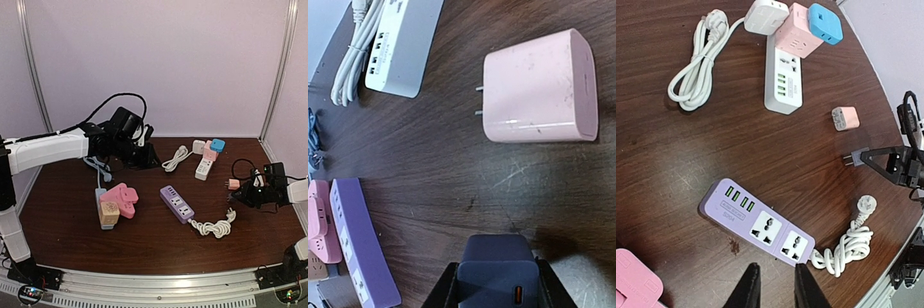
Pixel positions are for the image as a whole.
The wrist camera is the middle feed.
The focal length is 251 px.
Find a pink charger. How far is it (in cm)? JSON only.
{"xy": [540, 98], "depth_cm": 8.7}
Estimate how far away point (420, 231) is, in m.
0.180
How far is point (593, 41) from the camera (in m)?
0.102
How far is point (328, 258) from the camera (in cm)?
31.3
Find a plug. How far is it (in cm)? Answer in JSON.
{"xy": [497, 272], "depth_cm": 7.7}
